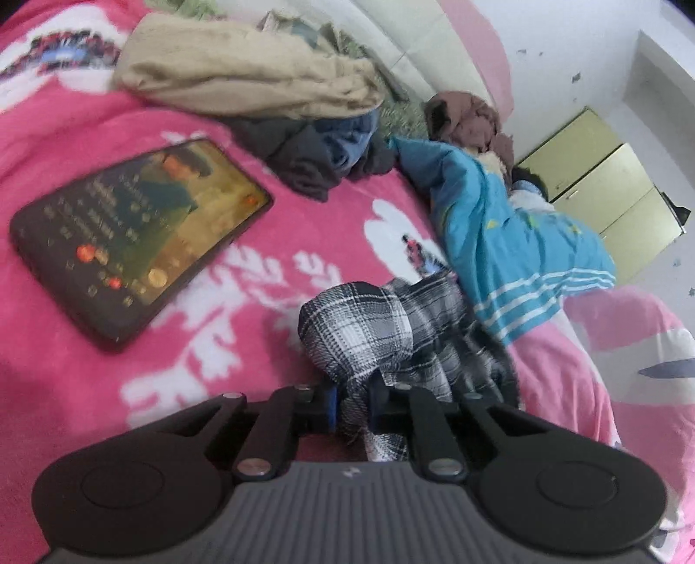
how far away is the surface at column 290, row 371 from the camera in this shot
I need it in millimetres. 149
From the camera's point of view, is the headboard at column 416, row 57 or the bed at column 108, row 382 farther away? headboard
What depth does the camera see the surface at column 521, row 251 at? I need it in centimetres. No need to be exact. 59
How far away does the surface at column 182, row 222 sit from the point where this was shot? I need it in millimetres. 141
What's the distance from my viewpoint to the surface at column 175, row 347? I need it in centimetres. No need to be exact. 11
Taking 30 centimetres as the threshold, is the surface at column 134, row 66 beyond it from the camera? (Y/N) N
